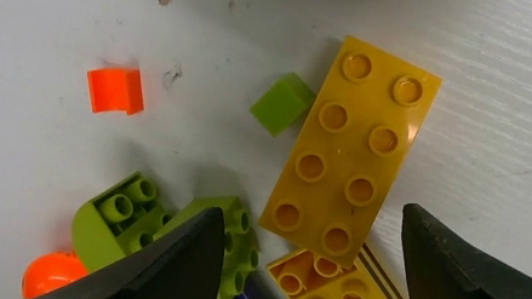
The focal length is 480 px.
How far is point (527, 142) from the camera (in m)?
0.16
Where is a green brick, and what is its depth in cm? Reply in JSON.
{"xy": [287, 101], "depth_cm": 15.5}
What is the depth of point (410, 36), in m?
0.15
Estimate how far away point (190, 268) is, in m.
0.11
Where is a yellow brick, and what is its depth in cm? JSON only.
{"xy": [373, 101], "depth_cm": 14.2}
